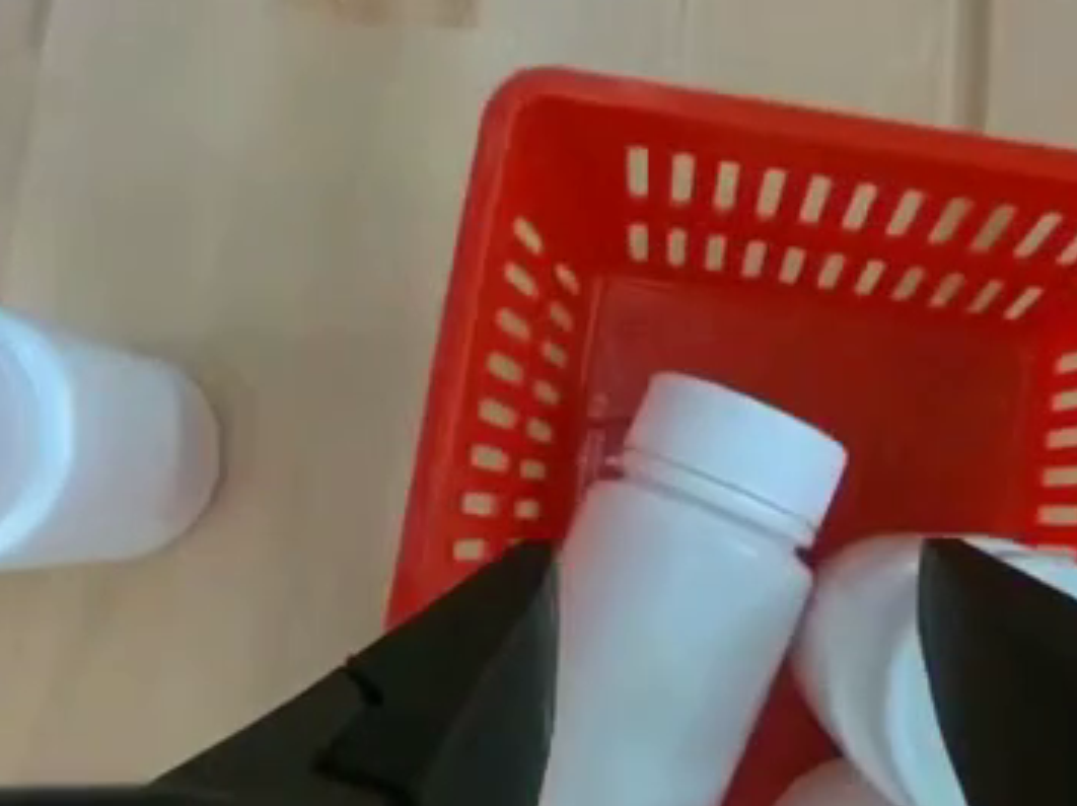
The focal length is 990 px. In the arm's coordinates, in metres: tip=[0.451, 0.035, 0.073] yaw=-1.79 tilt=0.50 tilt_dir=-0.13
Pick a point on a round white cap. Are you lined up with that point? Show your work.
Round white cap: pixel (722, 433)
Spot straight below the gripper: (749, 579)
Gap right in the picture ≈ -0.004 m
Gap up in the picture ≈ 0.022 m
Picture right, in the arm's axes = (cos(yaw), sin(yaw)) = (cos(-1.79), sin(-1.79)) = (-0.217, -0.976)
Picture up, in the arm's axes = (-sin(yaw), cos(yaw)) = (0.976, -0.217)
Move = gap right × picture right + gap up × picture up = -0.004 × (-0.217, -0.976) + 0.022 × (0.976, -0.217) = (0.022, -0.001) m
Goal = tip + move = (0.451, 0.035) + (0.022, -0.001) = (0.473, 0.034) m
Distance to move = √(0.022² + (-0.001)²) = 0.022 m
Lined up (within 0.02 m)? 0.022 ≥ 0.02, so no
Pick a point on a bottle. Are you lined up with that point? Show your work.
Bottle: pixel (683, 576)
Spot straight below the gripper: (749, 579)
Gap right in the picture ≈ -0.010 m
Gap up in the picture ≈ 0.001 m
Picture right, in the arm's axes = (cos(yaw), sin(yaw)) = (cos(-1.79), sin(-1.79)) = (-0.217, -0.976)
Picture up, in the arm's axes = (-sin(yaw), cos(yaw)) = (0.976, -0.217)
Move = gap right × picture right + gap up × picture up = -0.010 × (-0.217, -0.976) + 0.001 × (0.976, -0.217) = (0.003, 0.010) m
Goal = tip + move = (0.451, 0.035) + (0.003, 0.010) = (0.454, 0.045) m
Distance to move = √(0.003² + 0.010²) = 0.010 m
Lined up (within 0.02 m)? 0.010 < 0.02, so yes
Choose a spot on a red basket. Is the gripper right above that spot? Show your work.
Red basket: pixel (981, 296)
Spot straight below the gripper: (749, 579)
Gap right in the picture ≈ 0.043 m
Gap up in the picture ≈ 0.051 m
Picture right, in the arm's axes = (cos(yaw), sin(yaw)) = (cos(-1.79), sin(-1.79)) = (-0.217, -0.976)
Picture up, in the arm's axes = (-sin(yaw), cos(yaw)) = (0.976, -0.217)
Move = gap right × picture right + gap up × picture up = 0.043 × (-0.217, -0.976) + 0.051 × (0.976, -0.217) = (0.040, -0.053) m
Goal = tip + move = (0.451, 0.035) + (0.040, -0.053) = (0.491, -0.018) m
Distance to move = √(0.040² + (-0.053)²) = 0.066 m
Lined up (within 0.02 m)? 0.066 ≥ 0.02, so no
